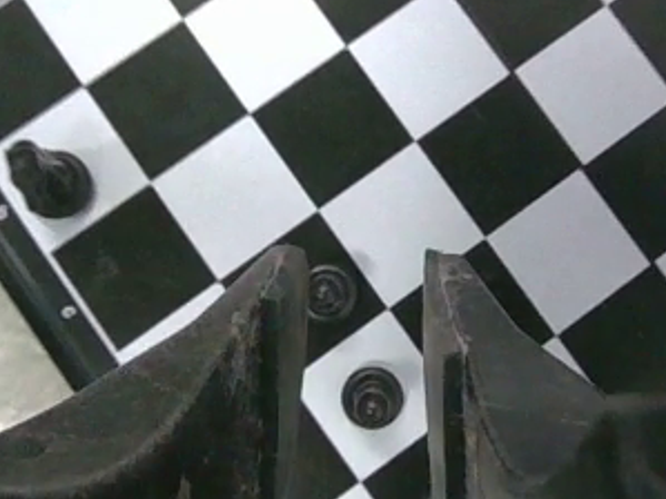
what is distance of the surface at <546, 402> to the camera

8.9 centimetres or so.

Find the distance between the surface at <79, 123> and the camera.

Looks like 25.9 centimetres.

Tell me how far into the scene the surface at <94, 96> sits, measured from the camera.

The camera is 25.9 centimetres from the surface at <94, 96>.

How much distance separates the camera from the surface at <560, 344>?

It's about 25.4 centimetres away.

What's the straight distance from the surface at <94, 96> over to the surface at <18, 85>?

The distance is about 2.0 centimetres.

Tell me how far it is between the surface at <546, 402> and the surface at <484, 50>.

Straight line: 18.2 centimetres.

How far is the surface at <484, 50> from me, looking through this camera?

The camera is 25.6 centimetres from the surface at <484, 50>.

